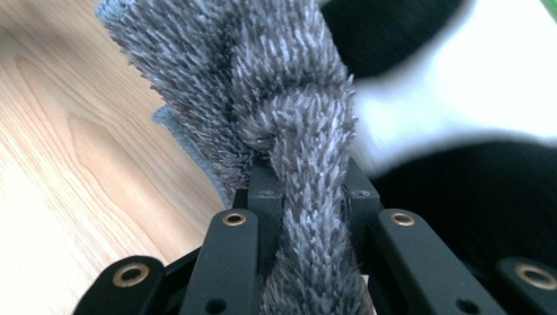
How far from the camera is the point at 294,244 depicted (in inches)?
2.90

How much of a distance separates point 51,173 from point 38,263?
0.047 meters

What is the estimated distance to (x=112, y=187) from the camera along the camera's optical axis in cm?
15.8

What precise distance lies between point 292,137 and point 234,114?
24 millimetres

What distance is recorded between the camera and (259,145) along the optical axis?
9.0 centimetres

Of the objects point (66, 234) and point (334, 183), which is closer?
point (334, 183)

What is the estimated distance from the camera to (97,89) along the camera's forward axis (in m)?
0.180

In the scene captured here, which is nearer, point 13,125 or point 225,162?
point 225,162

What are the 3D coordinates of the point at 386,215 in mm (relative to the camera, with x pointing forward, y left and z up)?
(73, -28, -15)

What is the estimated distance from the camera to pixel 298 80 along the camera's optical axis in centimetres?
8.7

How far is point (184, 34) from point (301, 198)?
62 mm

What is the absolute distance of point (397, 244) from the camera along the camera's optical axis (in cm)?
6.2

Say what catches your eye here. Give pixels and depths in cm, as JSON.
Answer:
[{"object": "grey scarf", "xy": [289, 131], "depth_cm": 8.4}]

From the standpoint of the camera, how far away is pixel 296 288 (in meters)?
0.072

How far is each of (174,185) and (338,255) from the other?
11.6 cm

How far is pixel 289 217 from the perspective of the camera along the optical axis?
3.00 inches

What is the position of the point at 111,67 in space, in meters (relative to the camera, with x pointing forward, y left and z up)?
(0.187, 0.110, 0.059)

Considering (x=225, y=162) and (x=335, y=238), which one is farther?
(x=225, y=162)
